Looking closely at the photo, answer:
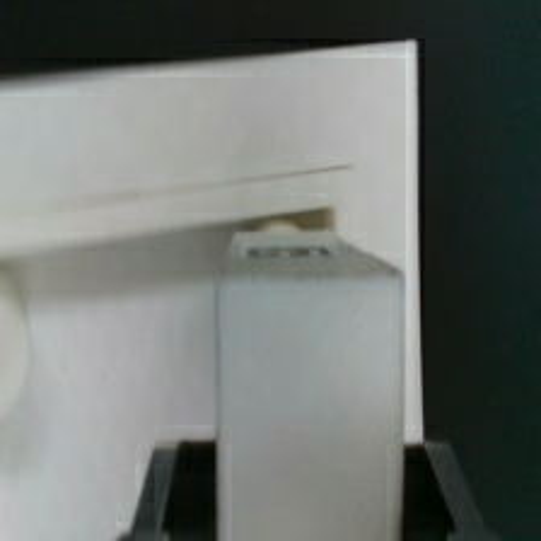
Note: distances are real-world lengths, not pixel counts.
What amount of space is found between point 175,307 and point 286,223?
2.08 inches

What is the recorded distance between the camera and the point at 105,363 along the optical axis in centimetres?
15.0

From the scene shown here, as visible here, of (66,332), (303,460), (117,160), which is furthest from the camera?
(66,332)

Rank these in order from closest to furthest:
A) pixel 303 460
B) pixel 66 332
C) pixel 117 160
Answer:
pixel 303 460 → pixel 117 160 → pixel 66 332

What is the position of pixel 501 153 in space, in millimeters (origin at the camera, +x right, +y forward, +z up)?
(90, 152, 25)

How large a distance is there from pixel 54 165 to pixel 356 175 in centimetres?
9.4

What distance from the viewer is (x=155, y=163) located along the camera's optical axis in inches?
4.66

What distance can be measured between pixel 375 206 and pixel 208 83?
57 mm

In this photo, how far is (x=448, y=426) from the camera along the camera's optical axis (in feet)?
0.532

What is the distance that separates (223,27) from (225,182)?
1.66 inches

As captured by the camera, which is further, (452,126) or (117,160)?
(452,126)

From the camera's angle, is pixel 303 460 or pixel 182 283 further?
pixel 182 283

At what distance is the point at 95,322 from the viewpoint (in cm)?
14.9

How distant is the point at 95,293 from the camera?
0.484 feet

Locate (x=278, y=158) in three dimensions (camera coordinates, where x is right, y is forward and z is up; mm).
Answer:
(1, 120, 19)

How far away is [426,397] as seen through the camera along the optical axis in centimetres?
16.0

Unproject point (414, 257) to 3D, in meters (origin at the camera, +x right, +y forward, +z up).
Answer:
(0.046, 0.125, 0.002)

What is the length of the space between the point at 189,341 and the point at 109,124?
56 millimetres

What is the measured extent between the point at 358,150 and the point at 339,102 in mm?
11

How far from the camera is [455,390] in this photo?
161mm

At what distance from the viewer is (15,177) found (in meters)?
0.117

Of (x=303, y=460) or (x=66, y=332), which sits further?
(x=66, y=332)

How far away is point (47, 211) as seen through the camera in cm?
11.8
